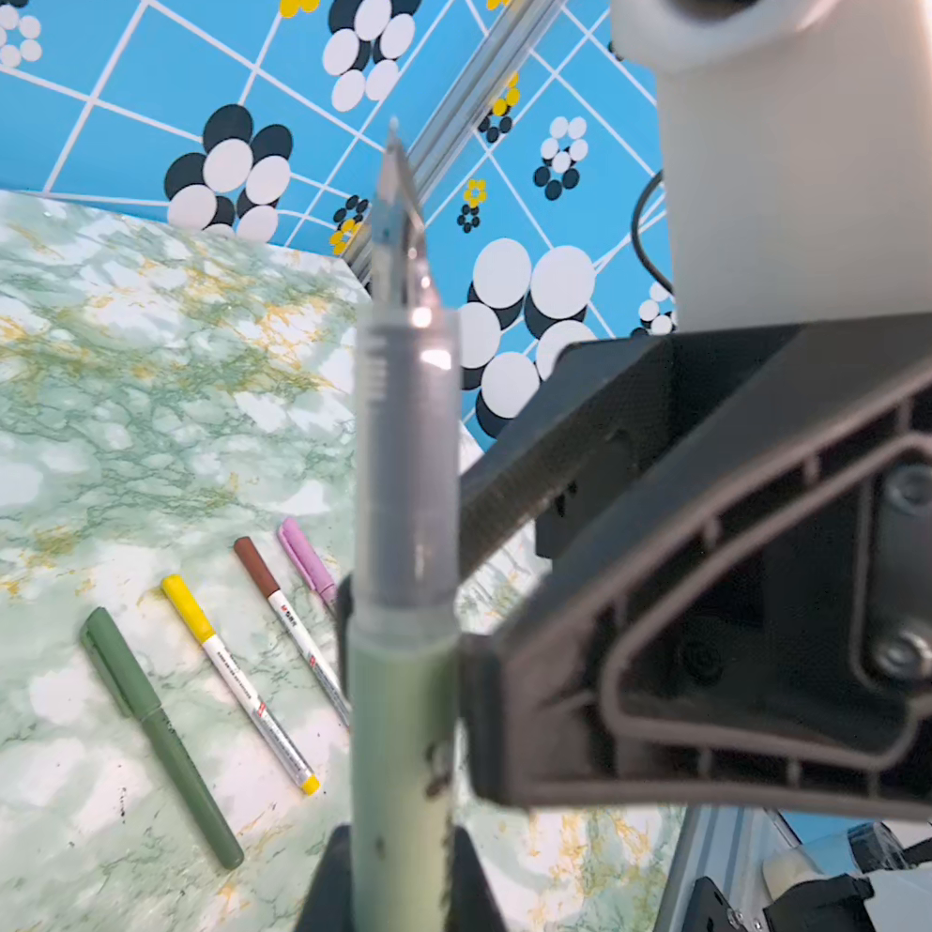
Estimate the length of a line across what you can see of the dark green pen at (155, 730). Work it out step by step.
True size ≈ 13.6 cm
Edge pixels: (89, 617), (235, 867)
Size in the image = √((235 - 89)² + (867 - 617)²) = 290 px
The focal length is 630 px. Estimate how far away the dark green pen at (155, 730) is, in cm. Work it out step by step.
Depth = focal length × true size / size in the image = 630 × 13.6 / 290 = 29.5 cm
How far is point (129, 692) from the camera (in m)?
0.313
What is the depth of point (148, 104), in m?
0.542
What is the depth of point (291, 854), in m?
0.327
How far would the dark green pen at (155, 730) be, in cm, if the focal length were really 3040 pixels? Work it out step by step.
Depth = focal length × true size / size in the image = 3040 × 13.6 / 290 = 142.6 cm
